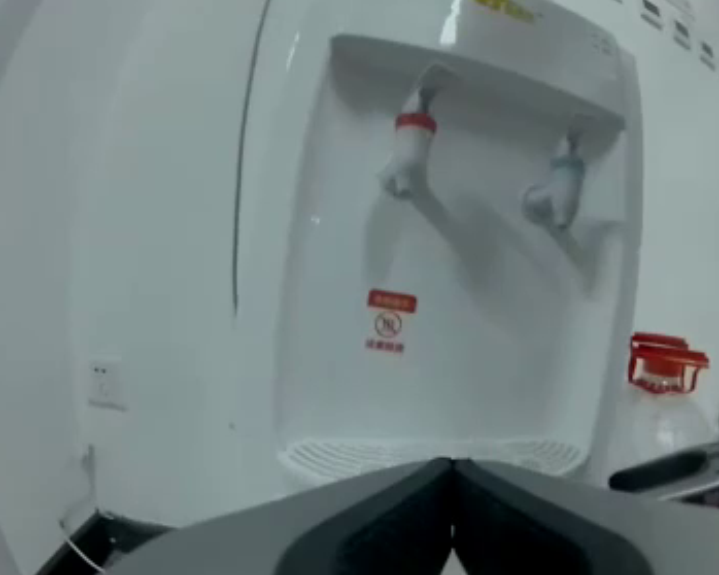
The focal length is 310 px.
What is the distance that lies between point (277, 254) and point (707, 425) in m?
0.611

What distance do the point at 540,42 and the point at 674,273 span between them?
25.43 inches

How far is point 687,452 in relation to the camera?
15.4 centimetres

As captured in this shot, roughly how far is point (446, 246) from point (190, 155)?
0.453 metres

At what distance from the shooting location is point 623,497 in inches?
2.03

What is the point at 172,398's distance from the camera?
0.479 metres

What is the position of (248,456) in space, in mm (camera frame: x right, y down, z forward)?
(-79, 111, 195)

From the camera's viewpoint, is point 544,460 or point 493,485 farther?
point 544,460

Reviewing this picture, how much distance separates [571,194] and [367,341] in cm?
17.6

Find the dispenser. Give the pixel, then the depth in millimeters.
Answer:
[458, 238], 223 millimeters

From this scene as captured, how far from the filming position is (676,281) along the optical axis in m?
0.471

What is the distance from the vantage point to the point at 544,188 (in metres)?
0.215

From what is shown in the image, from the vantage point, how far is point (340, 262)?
0.223 metres

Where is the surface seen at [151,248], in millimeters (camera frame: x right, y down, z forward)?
(-333, -64, 479)

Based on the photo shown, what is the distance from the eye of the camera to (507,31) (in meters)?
0.187

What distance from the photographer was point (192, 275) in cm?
47.5

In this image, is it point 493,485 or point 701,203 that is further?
point 701,203

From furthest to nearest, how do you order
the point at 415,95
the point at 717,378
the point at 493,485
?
the point at 717,378, the point at 415,95, the point at 493,485
